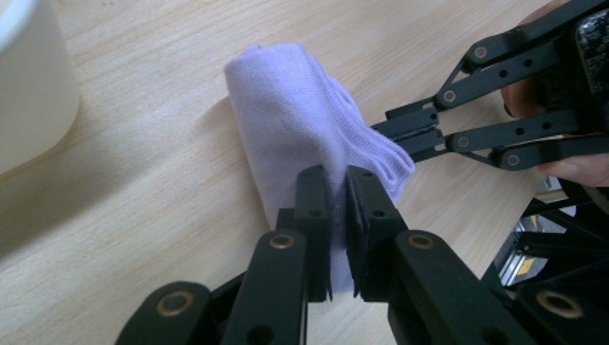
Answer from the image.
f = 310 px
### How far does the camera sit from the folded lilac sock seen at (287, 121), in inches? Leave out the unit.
3.5

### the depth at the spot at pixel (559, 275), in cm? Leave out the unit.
102.5

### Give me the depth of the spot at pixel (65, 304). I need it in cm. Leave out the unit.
10.6

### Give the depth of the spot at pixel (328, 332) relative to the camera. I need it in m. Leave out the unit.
0.153

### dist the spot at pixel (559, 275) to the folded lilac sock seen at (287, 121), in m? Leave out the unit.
1.313

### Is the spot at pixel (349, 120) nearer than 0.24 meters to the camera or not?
yep

